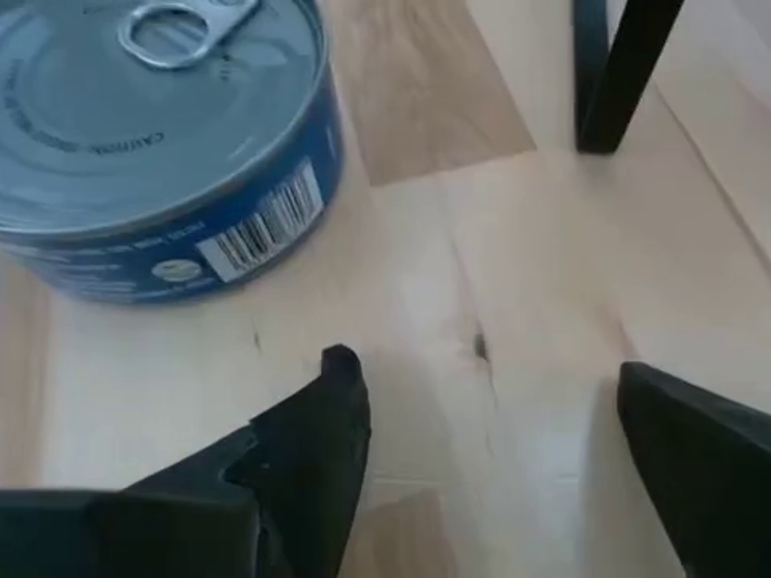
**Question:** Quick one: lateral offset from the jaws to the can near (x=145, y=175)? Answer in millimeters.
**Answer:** left 65 millimeters

